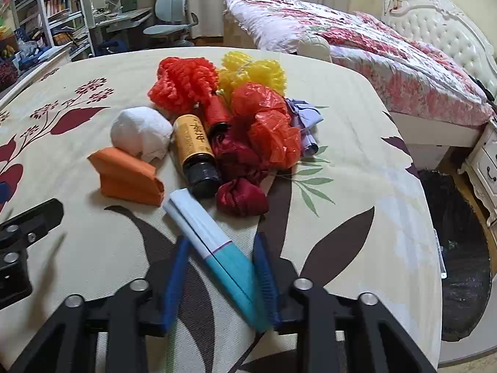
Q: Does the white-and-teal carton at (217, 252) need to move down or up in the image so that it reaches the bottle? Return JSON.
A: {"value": "up"}
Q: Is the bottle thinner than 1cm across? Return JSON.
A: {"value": false}
